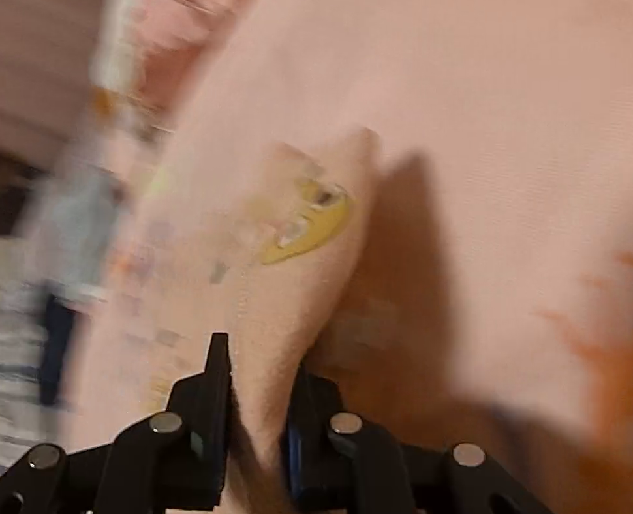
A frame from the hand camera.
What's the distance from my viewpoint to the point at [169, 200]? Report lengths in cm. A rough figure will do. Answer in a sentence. The point at [169, 200] sits 46cm from the camera.
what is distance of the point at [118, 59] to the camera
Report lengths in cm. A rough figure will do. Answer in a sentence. From the viewpoint of this photo, the point at [118, 59] is 46cm away.
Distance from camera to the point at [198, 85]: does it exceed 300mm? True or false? true
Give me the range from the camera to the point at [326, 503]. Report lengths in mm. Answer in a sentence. The point at [326, 503] sits 66mm from the camera.
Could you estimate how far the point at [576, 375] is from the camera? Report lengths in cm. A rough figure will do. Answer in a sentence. The point at [576, 375] is at a depth of 10cm.
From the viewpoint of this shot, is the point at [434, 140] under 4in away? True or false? false
